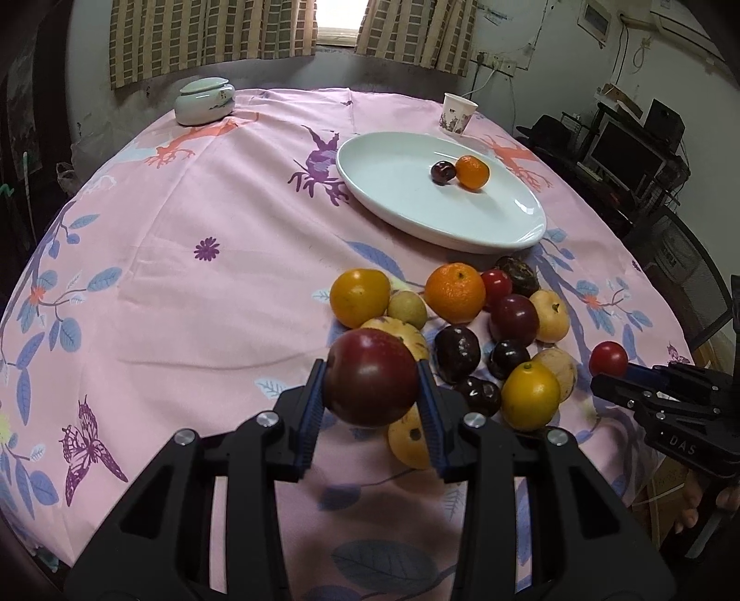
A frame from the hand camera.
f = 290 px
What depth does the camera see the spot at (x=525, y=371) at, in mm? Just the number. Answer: 140
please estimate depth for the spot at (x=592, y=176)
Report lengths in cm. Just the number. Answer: 86.7
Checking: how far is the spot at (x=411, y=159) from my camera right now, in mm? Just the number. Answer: 362
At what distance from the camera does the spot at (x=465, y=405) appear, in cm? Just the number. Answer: 8.5
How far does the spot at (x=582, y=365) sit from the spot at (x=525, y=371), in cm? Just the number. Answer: 11.8
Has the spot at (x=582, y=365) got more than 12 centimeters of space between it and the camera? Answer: yes
